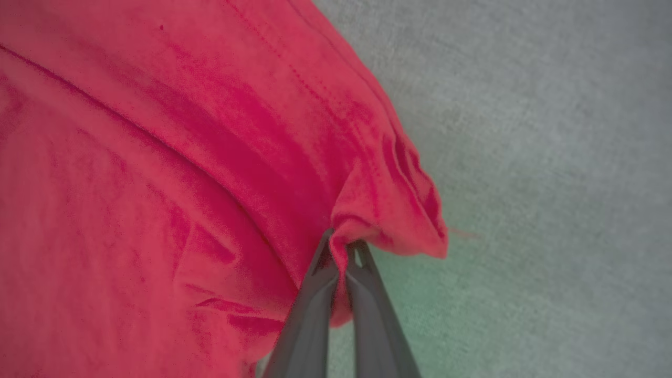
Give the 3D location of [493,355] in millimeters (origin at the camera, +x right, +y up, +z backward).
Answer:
(80, -85, -128)

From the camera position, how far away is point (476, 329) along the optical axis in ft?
0.42

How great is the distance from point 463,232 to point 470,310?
0.04 meters

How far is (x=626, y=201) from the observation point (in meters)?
0.12

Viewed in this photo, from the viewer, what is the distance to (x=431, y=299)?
126 mm

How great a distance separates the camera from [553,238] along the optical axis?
122 millimetres

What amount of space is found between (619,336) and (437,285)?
107 mm

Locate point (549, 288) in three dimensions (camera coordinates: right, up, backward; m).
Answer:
(0.108, -0.051, -0.126)

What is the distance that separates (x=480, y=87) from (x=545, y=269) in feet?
0.31

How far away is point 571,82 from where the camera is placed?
11.3 centimetres

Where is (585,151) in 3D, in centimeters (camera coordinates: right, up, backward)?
(11.6, 1.6, -11.5)

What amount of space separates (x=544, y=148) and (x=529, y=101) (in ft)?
0.07

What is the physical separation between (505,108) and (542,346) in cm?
12.1

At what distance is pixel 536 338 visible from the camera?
128mm

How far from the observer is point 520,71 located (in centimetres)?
11.4

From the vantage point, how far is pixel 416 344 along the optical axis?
127 millimetres

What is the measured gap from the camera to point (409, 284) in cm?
12.5
